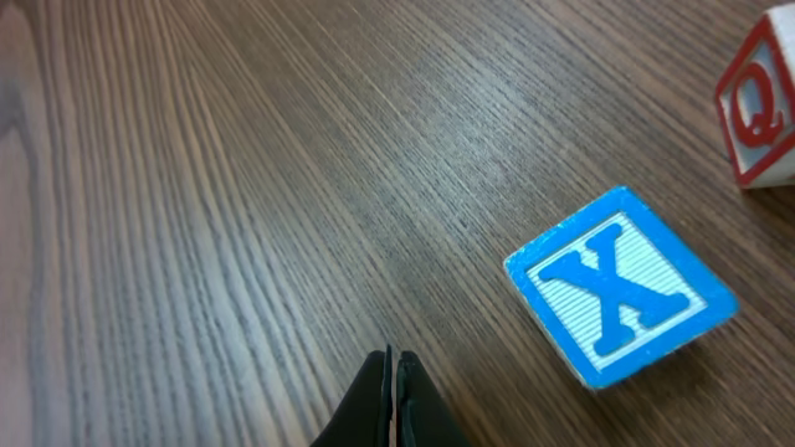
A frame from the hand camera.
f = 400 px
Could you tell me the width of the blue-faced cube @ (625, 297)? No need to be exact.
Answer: 3 cm.
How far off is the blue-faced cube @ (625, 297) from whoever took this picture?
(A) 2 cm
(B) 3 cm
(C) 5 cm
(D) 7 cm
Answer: D
